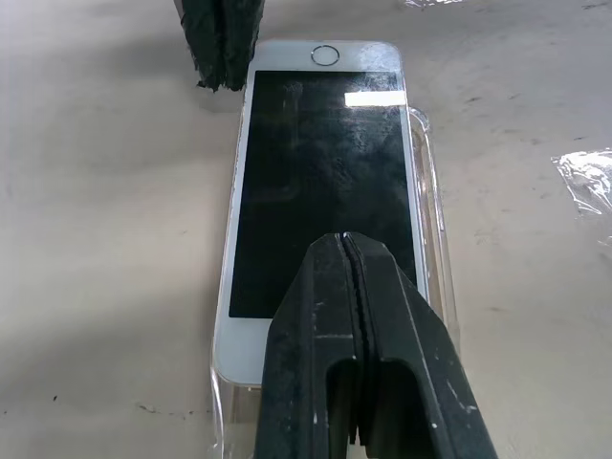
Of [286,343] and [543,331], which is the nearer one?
[286,343]

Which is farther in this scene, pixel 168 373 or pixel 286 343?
pixel 168 373

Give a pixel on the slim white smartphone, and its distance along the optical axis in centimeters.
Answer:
(325, 182), 11.2 centimeters

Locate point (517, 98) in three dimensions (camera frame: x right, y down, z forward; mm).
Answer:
(76, -48, 134)

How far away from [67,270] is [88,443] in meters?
0.05

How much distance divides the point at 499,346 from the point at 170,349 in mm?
84

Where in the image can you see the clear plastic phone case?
(432, 206)

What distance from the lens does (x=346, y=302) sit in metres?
0.07

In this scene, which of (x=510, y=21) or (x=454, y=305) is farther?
(x=510, y=21)

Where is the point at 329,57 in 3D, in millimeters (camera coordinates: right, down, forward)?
(9, -64, 140)

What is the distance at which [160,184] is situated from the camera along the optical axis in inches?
4.80

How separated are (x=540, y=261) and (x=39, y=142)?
0.553ft

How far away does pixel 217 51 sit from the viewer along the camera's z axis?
0.13m

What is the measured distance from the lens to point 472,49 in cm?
14.6

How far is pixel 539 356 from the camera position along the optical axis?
93 millimetres

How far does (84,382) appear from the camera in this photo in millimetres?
95

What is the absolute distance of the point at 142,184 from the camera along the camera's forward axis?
122 millimetres

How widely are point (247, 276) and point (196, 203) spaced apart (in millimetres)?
33

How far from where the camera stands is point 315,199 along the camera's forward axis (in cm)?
11.0
